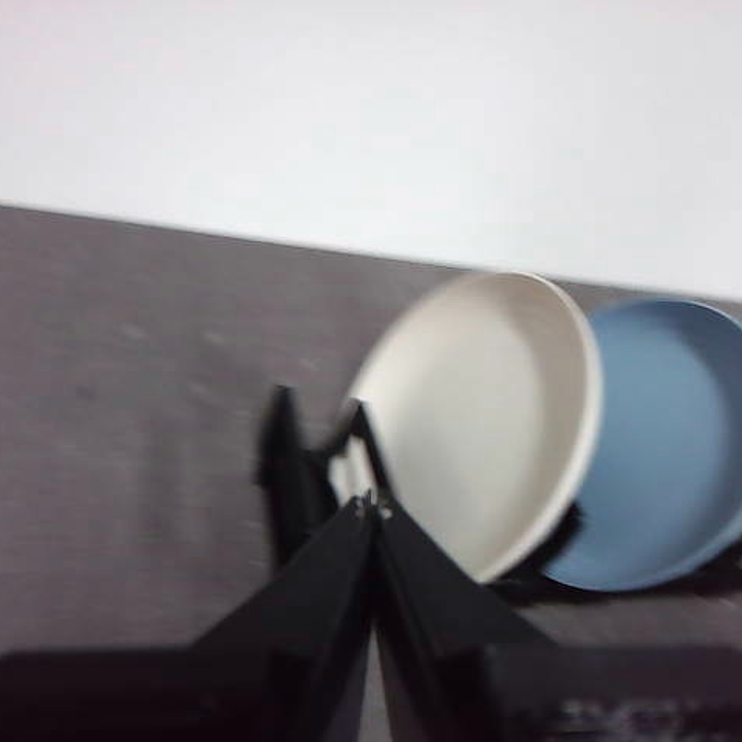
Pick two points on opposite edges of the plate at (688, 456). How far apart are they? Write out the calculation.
Actual size ≈ 18.3 cm
Edge pixels: (650, 584), (702, 305)
Size in pixels = √((702 - 650)² + (584 - 305)²) = 284 px
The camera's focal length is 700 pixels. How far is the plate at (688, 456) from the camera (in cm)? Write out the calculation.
Depth = focal length × actual size / size in pixels = 700 × 18.3 / 284 = 45.1 cm
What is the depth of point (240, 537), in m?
0.44
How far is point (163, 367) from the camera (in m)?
0.55
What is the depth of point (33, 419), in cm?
47.1
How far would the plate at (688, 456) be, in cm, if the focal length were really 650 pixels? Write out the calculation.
Depth = focal length × actual size / size in pixels = 650 × 18.3 / 284 = 41.9 cm
